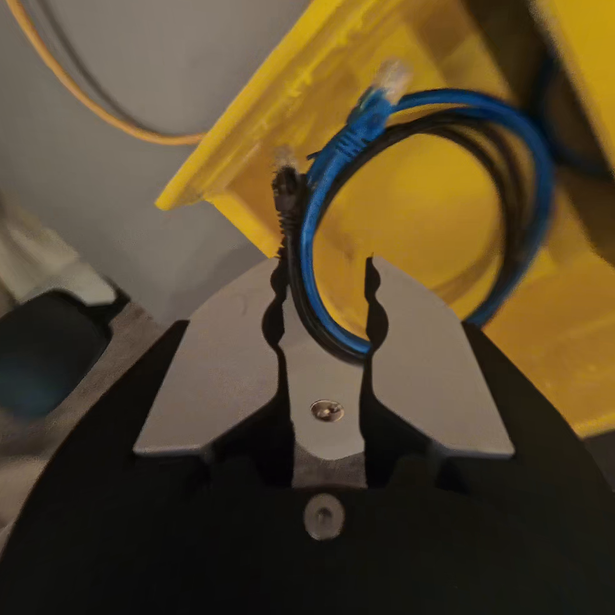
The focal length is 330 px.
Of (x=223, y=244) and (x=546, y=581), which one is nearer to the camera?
(x=546, y=581)

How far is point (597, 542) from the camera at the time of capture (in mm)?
50

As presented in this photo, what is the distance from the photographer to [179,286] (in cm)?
28.3

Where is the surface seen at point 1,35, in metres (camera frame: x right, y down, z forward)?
(-0.174, -0.156, 0.192)

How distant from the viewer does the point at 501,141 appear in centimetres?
17.4

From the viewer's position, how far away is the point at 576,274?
0.202 m

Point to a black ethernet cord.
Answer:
(288,199)

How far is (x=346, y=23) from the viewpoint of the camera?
0.099 meters

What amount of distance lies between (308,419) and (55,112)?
32.6 cm

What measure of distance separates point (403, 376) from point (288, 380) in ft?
0.859

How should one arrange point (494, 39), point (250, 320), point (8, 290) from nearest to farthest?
point (250, 320) → point (494, 39) → point (8, 290)

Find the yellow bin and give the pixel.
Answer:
(403,19)

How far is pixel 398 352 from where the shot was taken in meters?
0.083

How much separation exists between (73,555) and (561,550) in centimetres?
7.1

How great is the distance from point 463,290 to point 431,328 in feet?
0.546

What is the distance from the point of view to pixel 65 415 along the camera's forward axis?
173.3 centimetres

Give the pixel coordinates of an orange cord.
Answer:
(27,32)

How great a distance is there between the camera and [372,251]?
0.230 m

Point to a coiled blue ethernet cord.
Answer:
(532, 148)

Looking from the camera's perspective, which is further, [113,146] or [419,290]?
[113,146]

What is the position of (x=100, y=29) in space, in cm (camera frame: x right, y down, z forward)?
(-11.4, -15.4, 18.1)
